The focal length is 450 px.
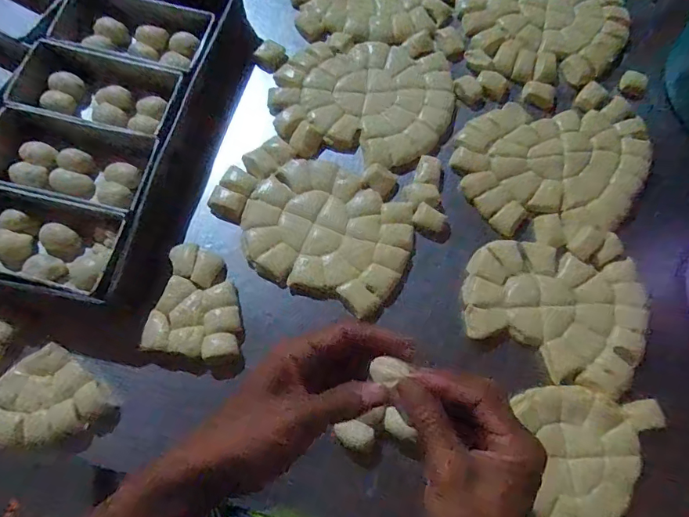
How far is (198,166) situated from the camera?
582 millimetres

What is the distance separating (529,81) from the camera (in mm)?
620

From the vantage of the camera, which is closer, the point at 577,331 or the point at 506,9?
the point at 577,331

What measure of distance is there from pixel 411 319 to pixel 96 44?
0.548 m

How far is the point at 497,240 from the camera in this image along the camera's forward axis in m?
0.558

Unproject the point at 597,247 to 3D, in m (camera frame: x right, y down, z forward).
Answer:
(0.307, -0.014, 0.547)

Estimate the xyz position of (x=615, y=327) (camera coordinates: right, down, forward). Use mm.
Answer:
(310, 79, 516)

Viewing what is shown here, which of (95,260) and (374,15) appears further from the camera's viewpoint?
(374,15)

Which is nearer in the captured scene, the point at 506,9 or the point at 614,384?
the point at 614,384

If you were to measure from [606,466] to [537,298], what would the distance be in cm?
18.7

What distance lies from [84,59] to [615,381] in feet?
2.437

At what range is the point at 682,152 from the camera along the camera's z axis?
0.605 meters

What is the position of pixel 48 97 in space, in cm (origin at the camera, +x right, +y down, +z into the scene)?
(-37.1, -20.2, 57.6)

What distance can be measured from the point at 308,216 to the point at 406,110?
199 mm

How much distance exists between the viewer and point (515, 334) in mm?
519

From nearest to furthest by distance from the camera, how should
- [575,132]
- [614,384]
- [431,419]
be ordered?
1. [431,419]
2. [614,384]
3. [575,132]

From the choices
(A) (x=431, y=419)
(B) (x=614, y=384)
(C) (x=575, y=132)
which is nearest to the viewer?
(A) (x=431, y=419)

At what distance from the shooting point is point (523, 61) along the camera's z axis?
2.058 ft

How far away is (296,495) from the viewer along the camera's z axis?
0.551 meters

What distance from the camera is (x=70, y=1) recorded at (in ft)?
1.977

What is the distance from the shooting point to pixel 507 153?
0.580 metres

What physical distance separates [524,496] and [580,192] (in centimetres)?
42.3

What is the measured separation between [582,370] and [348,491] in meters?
0.297
